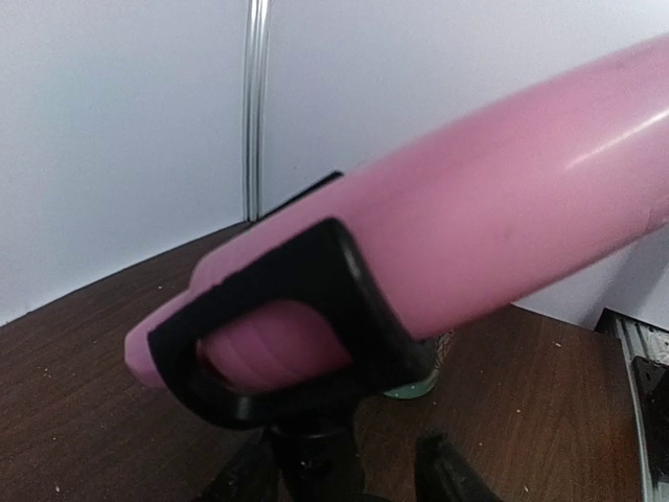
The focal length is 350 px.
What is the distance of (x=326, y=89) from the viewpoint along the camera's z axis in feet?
1.90

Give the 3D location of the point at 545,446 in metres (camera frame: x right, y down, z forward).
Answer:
(0.181, 0.165, 0.251)

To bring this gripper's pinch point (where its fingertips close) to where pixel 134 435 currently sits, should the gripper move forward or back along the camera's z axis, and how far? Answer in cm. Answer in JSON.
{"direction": "forward", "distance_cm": 14.1}

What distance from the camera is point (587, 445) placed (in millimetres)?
244

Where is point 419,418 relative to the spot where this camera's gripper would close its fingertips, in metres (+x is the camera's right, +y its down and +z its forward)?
(0.066, 0.086, 0.192)

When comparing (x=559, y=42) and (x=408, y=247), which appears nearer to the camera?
(x=408, y=247)

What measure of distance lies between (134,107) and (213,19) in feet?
0.75

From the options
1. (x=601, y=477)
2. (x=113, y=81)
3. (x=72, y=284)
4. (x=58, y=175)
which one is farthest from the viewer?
(x=72, y=284)

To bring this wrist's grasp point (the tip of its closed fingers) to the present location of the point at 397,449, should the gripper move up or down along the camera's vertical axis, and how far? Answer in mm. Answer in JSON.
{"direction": "down", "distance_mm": 99}

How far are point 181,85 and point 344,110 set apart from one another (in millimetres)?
290

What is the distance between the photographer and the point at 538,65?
39.4 centimetres

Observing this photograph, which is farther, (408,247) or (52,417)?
(52,417)

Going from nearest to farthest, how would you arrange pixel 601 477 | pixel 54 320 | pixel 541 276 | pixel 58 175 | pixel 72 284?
pixel 541 276, pixel 601 477, pixel 54 320, pixel 58 175, pixel 72 284

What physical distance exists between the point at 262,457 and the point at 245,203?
2.291ft

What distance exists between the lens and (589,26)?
13.05 inches

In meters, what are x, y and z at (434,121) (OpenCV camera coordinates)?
(0.142, -0.218, 0.508)

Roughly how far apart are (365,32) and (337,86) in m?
0.11

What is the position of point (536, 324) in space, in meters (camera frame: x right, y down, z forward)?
(0.265, 0.087, 0.428)

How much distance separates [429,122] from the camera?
513 millimetres

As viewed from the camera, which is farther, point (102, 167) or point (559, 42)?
point (102, 167)

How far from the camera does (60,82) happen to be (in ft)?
1.08

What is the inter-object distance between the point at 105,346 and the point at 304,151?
0.48 meters

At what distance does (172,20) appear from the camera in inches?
17.47

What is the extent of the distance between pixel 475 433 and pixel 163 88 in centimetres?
63.7

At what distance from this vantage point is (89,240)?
0.44 meters

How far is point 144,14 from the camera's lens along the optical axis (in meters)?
0.40

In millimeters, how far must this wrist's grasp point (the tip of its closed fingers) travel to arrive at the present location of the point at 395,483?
178
